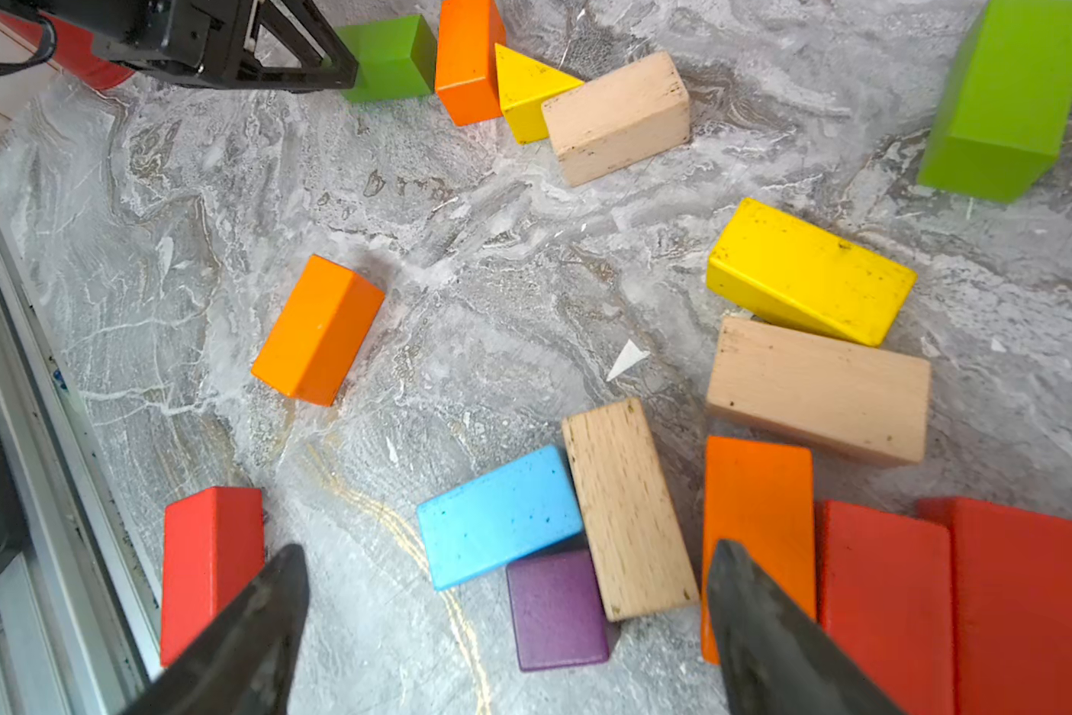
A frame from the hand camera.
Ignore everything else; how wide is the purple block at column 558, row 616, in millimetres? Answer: about 30 mm
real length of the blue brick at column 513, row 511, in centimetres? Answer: about 6 cm
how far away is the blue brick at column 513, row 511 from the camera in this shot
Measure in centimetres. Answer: about 18 cm
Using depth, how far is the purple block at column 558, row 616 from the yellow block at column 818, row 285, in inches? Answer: about 5 in
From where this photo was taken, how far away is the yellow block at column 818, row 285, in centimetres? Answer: about 17 cm
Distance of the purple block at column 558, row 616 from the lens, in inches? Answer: about 6 in
